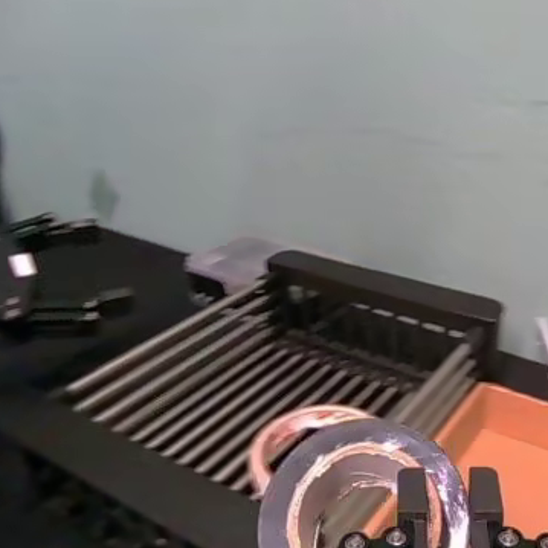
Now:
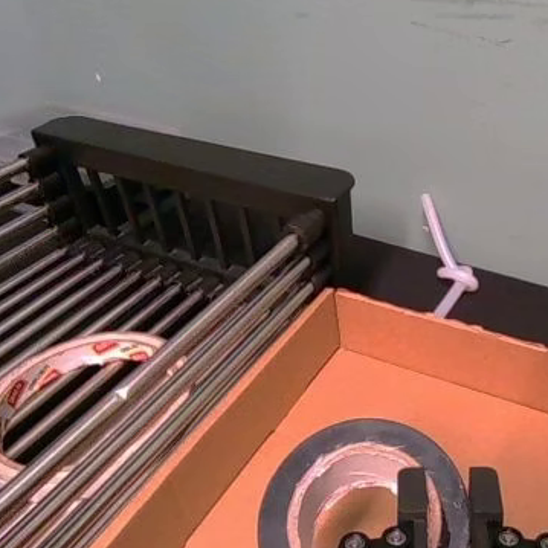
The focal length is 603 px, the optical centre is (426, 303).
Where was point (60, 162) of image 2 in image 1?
[281, 282]
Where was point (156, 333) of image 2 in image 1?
[351, 408]
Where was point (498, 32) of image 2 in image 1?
out of view
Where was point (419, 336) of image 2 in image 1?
[547, 420]
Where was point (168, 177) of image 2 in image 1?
[367, 298]
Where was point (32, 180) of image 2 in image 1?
[261, 294]
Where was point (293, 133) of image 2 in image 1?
[442, 267]
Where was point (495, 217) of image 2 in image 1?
out of view
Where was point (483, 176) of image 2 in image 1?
out of view
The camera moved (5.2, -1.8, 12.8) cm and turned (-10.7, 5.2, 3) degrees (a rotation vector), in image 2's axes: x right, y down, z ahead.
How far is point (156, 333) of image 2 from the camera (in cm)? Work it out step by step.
Match in image 1: (351, 408)
Lens distortion: small
Without the rotation = (351, 408) rotated by (10.7, -5.2, -3) degrees = (299, 300)
Shift in x = 299 - 156 = 143 px
Pixels from centre = 299 - 426 = -127 px
Depth = (focal length * move right - pixels from centre * move ahead) / shift = (603 * 5.2 - (-127) * 12.8) / 143 = (3135.6 - (-1625.6)) / 143 = 4761.2 / 143 = 33.3 cm
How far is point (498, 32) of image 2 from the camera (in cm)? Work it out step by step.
Match in image 1: out of view, so can't triangulate
Depth by eye ~ 31.6 cm
